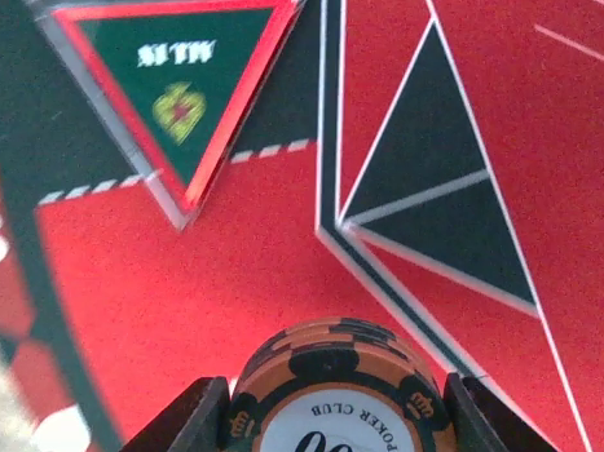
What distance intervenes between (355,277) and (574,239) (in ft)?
0.195

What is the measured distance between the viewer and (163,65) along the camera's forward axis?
0.428ft

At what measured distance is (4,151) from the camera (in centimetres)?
14.0

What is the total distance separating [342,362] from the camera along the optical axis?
81 millimetres

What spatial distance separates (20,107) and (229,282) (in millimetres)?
73

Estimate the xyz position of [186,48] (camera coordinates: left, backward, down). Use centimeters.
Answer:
(2.9, -13.0, -4.5)

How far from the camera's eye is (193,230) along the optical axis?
0.453 feet

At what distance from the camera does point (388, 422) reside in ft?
0.269

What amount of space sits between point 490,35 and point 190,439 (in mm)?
116

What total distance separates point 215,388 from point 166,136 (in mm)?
71

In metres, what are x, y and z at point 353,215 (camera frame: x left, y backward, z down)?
(-0.014, -0.134, -0.003)

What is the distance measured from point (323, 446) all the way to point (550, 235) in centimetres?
8.6

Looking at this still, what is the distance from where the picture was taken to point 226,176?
5.35 inches

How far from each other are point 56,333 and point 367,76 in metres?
0.111

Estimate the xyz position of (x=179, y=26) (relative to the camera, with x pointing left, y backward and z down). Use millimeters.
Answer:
(31, -130, -51)

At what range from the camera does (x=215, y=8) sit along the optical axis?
129mm

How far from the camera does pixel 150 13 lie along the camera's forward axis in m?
0.130

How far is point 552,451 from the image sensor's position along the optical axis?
0.207 ft

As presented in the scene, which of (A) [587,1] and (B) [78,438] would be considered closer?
(A) [587,1]
